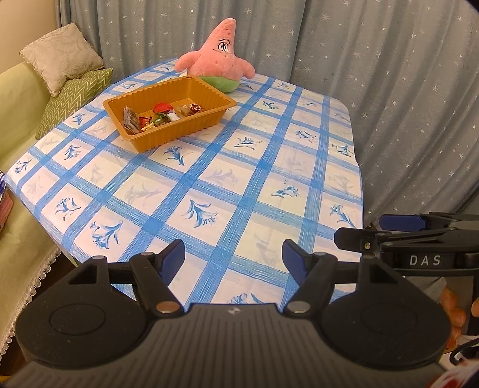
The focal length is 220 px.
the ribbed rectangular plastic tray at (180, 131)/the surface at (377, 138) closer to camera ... The ribbed rectangular plastic tray at (180, 131).
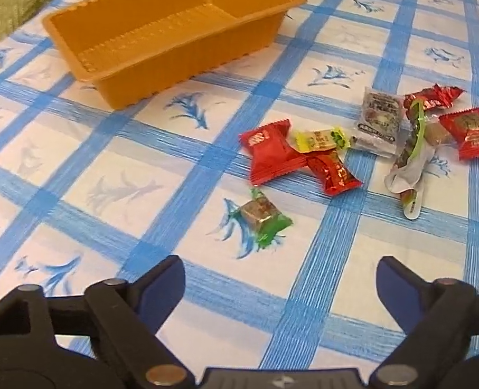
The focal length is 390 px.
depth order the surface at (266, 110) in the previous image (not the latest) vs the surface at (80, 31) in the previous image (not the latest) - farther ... The surface at (80, 31) in the previous image (not the latest).
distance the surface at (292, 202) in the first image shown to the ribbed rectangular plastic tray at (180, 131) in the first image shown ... 28.2 cm.
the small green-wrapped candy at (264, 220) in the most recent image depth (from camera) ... 28.6 cm.
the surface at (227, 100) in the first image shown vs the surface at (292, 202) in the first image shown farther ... The surface at (227, 100) in the first image shown.
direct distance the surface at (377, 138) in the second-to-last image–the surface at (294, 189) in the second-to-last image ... 77.4 cm.
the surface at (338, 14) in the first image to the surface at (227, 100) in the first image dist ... 63.6 cm.
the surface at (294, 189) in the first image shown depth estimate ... 42.8 cm.
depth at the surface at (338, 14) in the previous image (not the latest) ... 59.6 cm.
